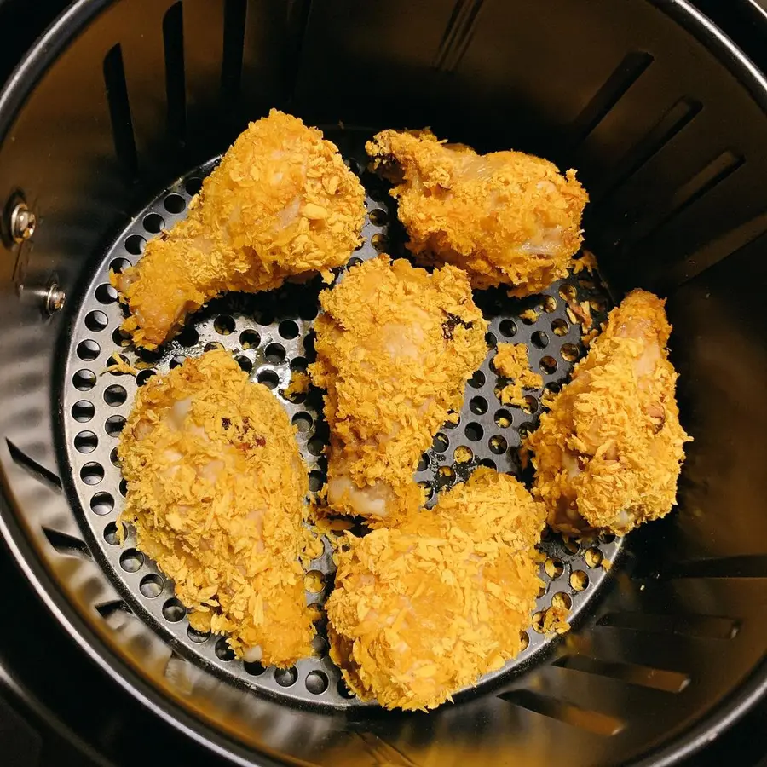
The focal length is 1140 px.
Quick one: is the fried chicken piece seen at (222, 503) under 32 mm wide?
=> No.
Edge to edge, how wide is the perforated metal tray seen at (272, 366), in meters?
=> 0.205 m.
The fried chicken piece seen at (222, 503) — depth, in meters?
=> 0.357 m.
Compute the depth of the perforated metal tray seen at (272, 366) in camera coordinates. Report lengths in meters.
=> 0.415 m.
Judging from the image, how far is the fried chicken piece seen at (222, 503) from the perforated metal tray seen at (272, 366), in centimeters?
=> 7.3 cm.
